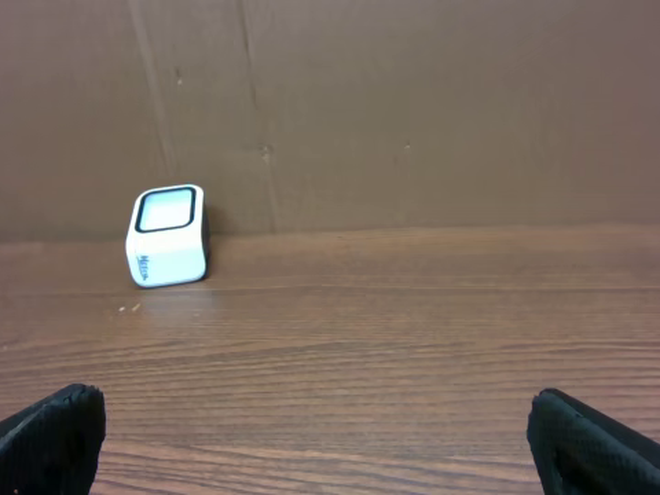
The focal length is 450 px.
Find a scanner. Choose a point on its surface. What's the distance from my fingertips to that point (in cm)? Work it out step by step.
Where the fingertips would meet: at (316, 409), depth ≈ 9.5 cm
Scanner: at (168, 234), depth ≈ 52.7 cm
Ahead = object depth − fingertip depth = 52.7 − 9.5 = 43.2 cm
Right of the fingertips ≈ -17.6 cm
Down from the fingertips ≈ -4.8 cm
Straight-line distance = √(ahead² + right² + down²) = √(43.2² + (-17.6)² + (-4.8)²) = 46.9 cm
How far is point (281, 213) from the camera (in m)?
0.647
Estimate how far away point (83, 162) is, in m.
0.660
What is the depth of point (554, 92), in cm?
52.4
